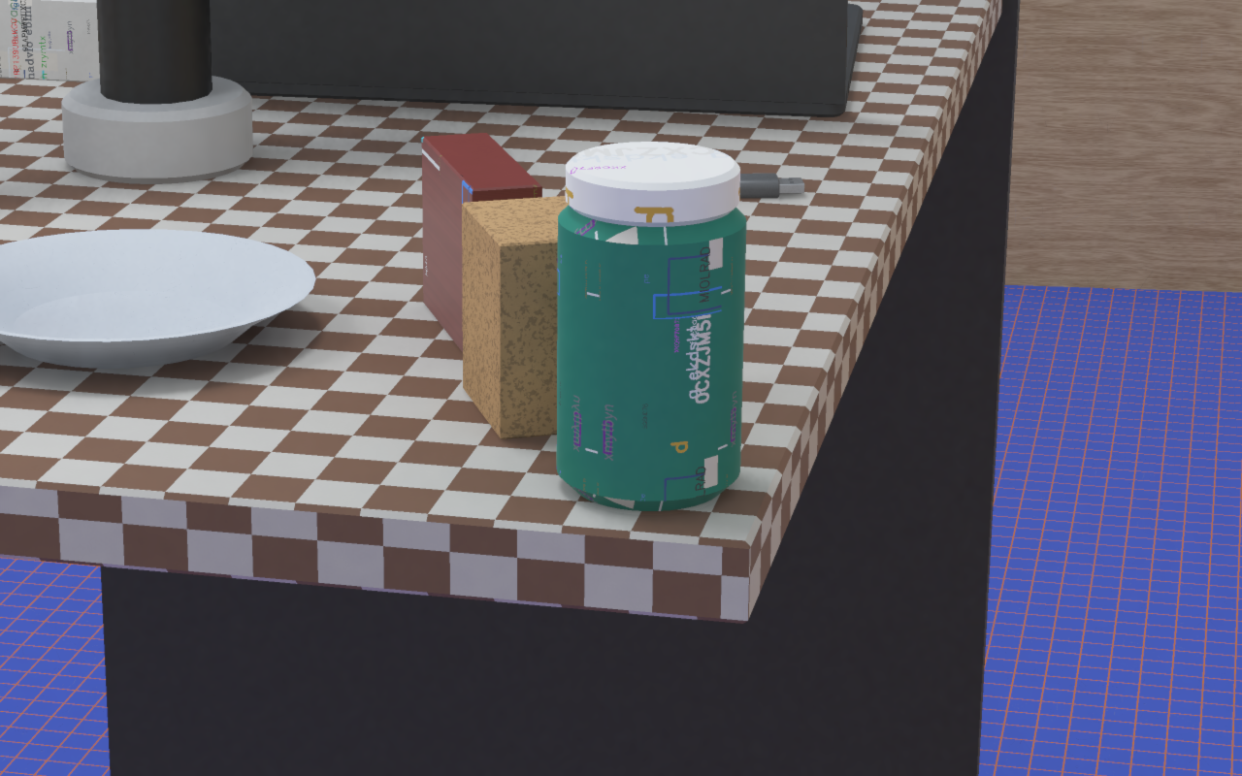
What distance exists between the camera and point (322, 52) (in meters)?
1.607

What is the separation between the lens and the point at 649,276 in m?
1.024

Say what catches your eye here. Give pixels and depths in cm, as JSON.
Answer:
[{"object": "laptop", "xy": [547, 52], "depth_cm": 159.2}, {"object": "plate", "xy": [140, 295], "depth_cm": 127.4}]

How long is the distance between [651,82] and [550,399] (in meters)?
0.500

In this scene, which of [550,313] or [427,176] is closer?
[550,313]

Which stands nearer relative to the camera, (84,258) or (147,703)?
(84,258)

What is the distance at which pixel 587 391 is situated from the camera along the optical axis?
104.5 cm

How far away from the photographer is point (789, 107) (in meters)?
1.594

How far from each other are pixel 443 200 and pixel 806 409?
0.576 feet

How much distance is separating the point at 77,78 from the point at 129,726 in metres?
0.760

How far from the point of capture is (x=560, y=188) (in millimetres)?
1456

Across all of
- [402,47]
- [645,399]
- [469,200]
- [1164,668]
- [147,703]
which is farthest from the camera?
[1164,668]

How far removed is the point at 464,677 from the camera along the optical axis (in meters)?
2.215

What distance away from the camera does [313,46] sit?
1.606 metres

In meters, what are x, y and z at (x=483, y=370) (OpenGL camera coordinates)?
(-0.051, 0.007, -1.140)

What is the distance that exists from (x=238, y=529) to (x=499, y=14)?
57.4 centimetres

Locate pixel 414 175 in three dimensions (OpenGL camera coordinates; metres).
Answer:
(-0.099, 0.102, -1.477)

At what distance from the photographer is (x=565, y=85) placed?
1602 mm
